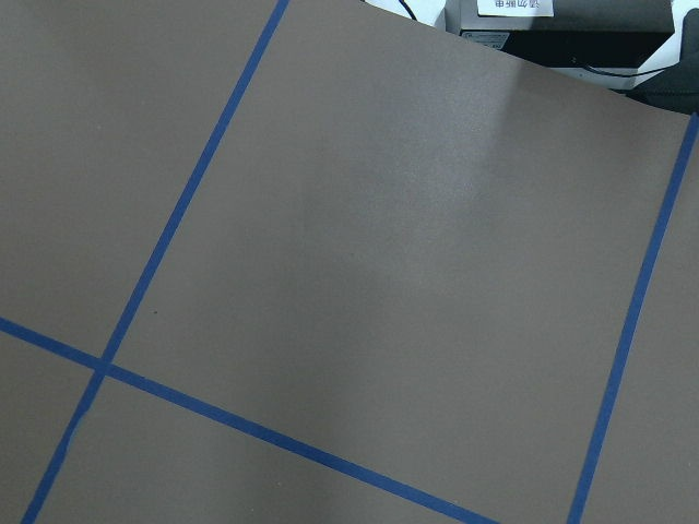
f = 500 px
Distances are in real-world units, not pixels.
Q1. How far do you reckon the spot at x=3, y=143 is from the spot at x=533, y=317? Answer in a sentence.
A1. Taking depth into account, the spot at x=3, y=143 and the spot at x=533, y=317 are 49.6 cm apart.

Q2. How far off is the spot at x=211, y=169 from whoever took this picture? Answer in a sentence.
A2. The camera is separated from the spot at x=211, y=169 by 45.2 cm.

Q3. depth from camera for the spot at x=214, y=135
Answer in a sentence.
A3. The range from the camera to the spot at x=214, y=135 is 45.9 cm.

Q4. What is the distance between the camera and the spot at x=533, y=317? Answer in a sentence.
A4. The spot at x=533, y=317 sits 43.2 cm from the camera.

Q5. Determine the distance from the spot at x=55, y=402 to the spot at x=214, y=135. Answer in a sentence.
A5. The Euclidean distance from the spot at x=55, y=402 to the spot at x=214, y=135 measures 26.3 cm.

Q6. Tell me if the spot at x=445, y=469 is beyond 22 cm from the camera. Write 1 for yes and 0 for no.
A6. 1

